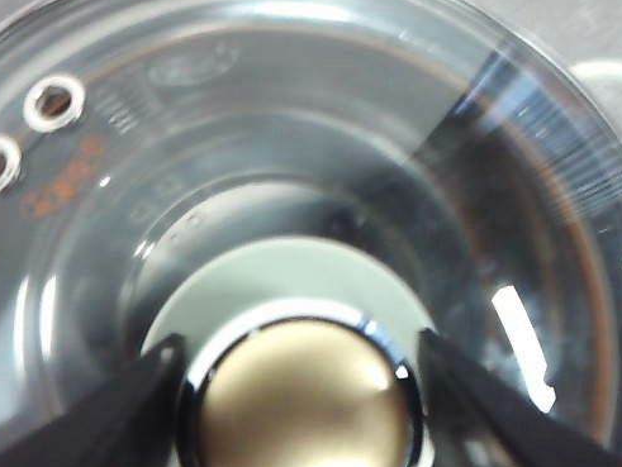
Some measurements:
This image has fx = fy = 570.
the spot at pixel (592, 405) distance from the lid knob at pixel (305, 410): 123 millimeters
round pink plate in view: false
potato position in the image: not in this picture
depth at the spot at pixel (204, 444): 107 millimeters
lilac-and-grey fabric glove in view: false
